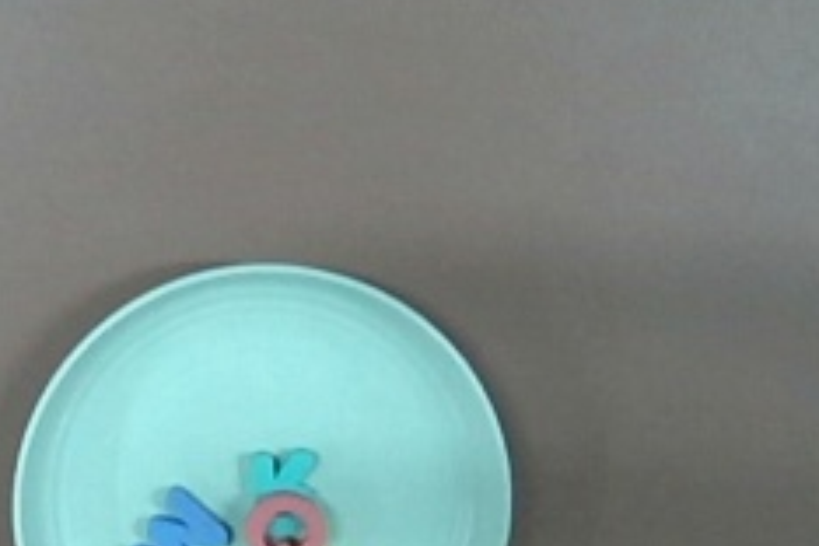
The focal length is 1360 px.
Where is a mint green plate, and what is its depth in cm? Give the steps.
Position in the image: (236, 362)
Edge pixels: (15, 505), (509, 505)
Apparent size = 509 - 15 = 494 px
Physical size ≈ 20.0 cm
Distance from the camera = focal length × physical size / apparent size = 1360 × 20.0 / 494 = 55.1 cm
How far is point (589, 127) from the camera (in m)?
0.55
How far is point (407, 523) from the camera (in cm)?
57.0
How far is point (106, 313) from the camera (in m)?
0.55
